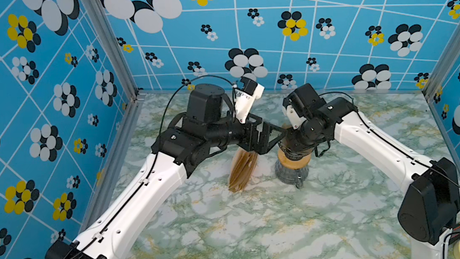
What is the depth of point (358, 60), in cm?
116.9
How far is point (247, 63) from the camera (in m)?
1.173
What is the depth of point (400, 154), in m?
0.539
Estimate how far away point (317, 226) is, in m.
0.891
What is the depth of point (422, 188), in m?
0.485
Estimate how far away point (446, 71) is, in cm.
114.6
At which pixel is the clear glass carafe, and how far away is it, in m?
(296, 177), 0.899 m
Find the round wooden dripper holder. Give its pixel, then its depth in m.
(294, 165), 0.904 m
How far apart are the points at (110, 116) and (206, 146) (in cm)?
74.8
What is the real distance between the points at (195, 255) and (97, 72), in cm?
66.9
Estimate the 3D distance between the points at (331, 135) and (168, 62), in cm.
76.5
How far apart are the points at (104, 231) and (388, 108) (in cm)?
104.3
